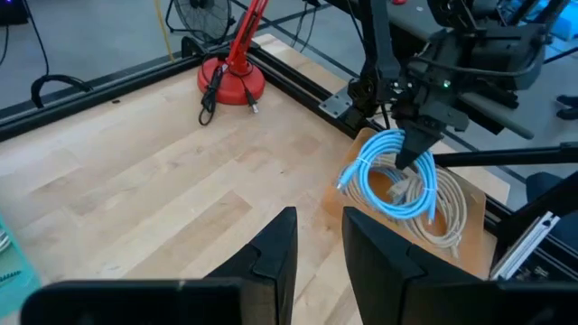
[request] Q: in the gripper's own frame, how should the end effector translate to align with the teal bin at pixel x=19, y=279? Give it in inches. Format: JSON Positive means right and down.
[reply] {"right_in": -13.0, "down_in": 7.3}
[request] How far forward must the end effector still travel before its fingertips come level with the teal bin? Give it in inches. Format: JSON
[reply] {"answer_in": 6.9}
